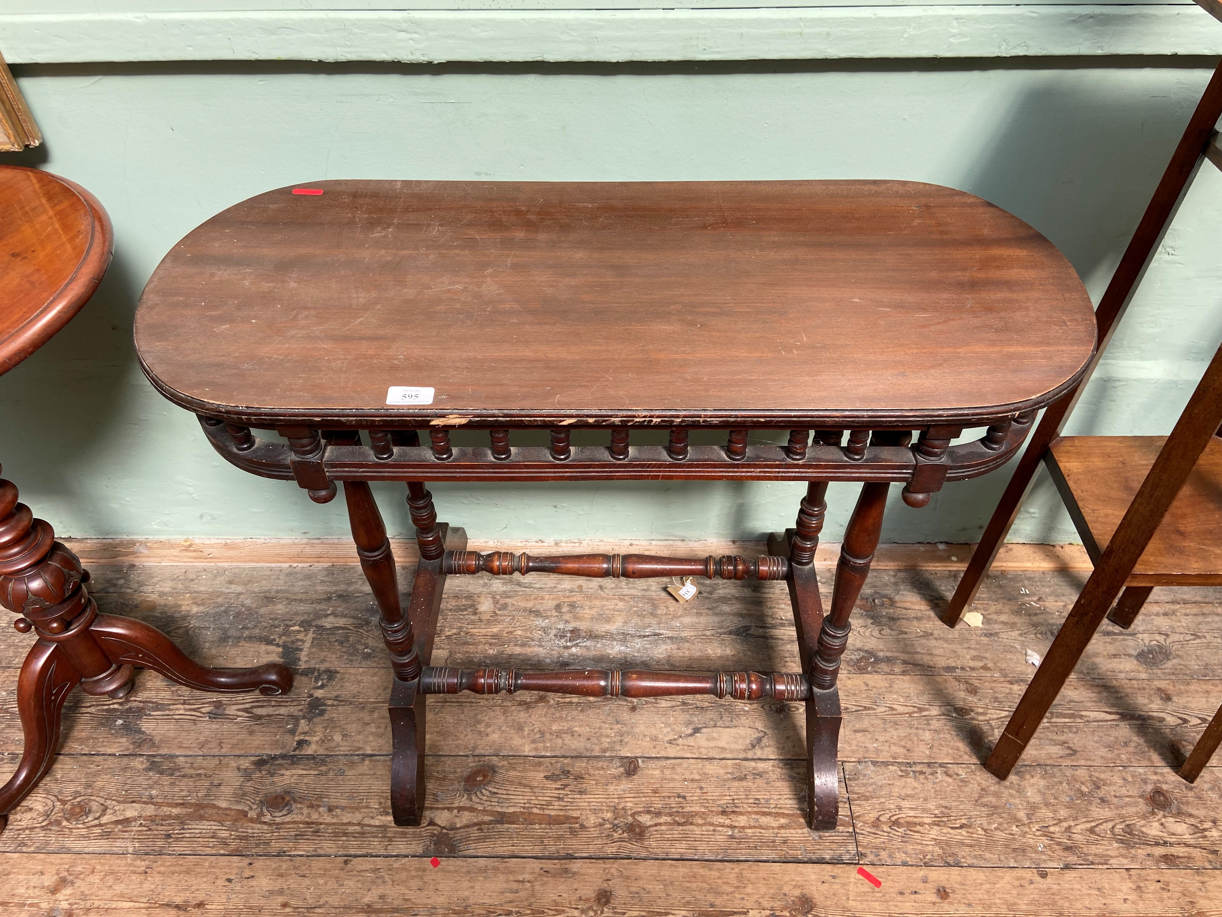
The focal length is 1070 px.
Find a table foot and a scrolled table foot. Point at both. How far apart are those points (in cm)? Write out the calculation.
Table foot: at (411, 693), depth ≈ 115.5 cm
Scrolled table foot: at (178, 662), depth ≈ 123.5 cm
Offset across the image ≈ 28.5 cm
Depth offset = 123.5 − 115.5 = 8.0 cm
Distance = √(offset across the image² + depth offset²) = √(28.5² + 8.0²) = 29.6 cm
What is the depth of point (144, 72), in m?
1.064
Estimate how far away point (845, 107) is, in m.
1.084
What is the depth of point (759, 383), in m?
0.836
